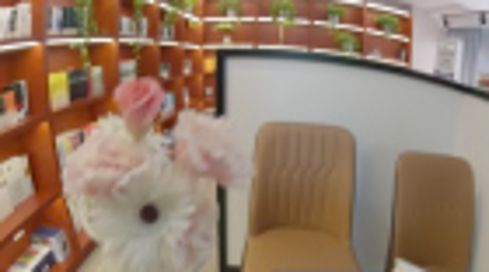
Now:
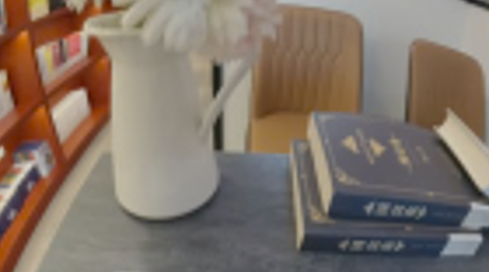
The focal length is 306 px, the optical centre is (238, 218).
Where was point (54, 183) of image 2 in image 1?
[68, 269]
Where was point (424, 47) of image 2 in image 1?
[410, 159]
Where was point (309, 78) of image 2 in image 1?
[303, 194]
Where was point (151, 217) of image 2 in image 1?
out of view
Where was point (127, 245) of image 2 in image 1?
out of view
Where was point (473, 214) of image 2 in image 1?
out of view
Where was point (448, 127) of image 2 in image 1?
out of view
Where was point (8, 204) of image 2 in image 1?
out of view
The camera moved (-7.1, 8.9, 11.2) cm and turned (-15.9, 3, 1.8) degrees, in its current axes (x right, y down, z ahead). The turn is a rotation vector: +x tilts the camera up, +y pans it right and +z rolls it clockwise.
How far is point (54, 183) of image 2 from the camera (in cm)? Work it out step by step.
In image 1: (68, 269)
Lens distortion: too large to triangulate
Depth by eye ~ 144.2 cm
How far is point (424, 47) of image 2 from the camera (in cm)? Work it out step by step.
In image 1: (410, 159)
Lens distortion: too large to triangulate
Depth by eye ~ 70.7 cm
